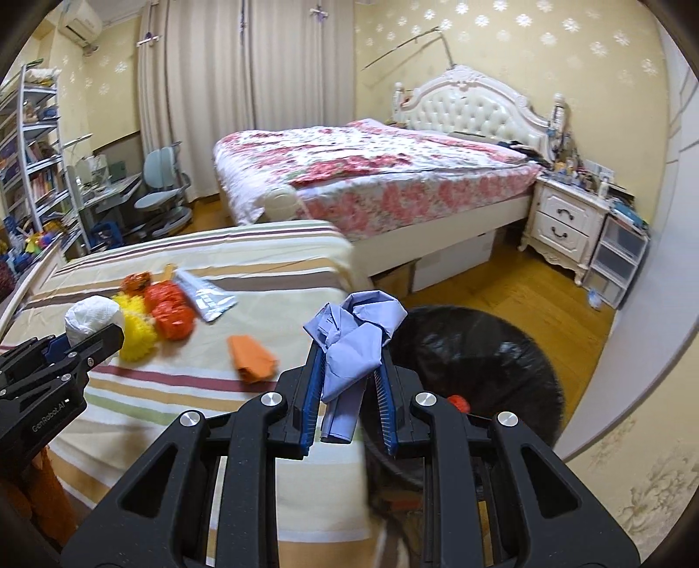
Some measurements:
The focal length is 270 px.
Q1. The spot at pixel (466, 420) — depth (inches)?
A1. 2.7

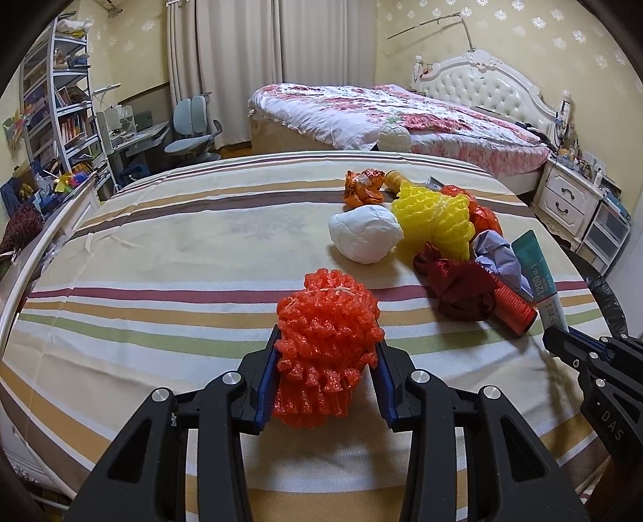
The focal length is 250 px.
Q2. The spot at pixel (484, 196) — depth (inches)?
A2. 11.3

